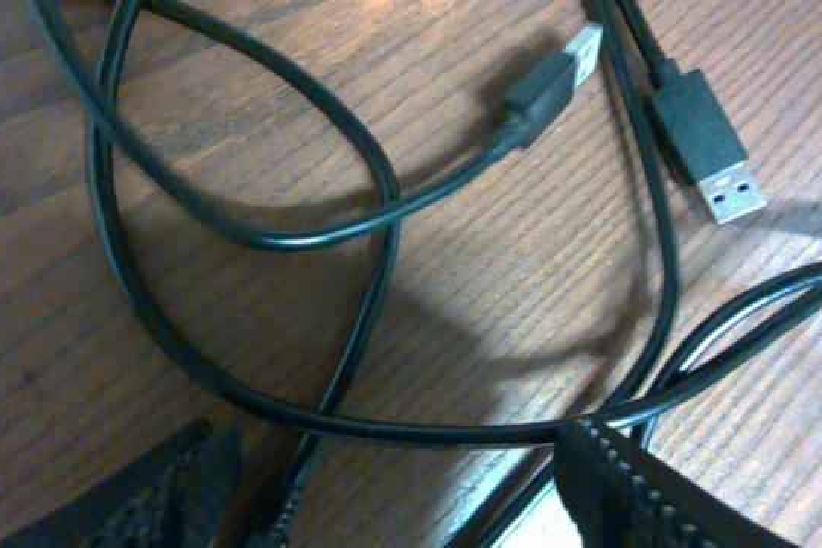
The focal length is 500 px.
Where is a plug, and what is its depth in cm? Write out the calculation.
Location: (705, 152)
Edge pixels: (662, 75), (740, 215)
Apparent size = √((740 − 662)² + (215 − 75)²) = 160 px
True size ≈ 4.4 cm
Depth = focal length × true size ÷ apparent size = 500 × 4.4 ÷ 160 = 13.8 cm
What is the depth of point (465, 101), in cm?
12.5
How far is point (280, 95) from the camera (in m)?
0.114
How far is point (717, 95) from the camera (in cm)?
14.4
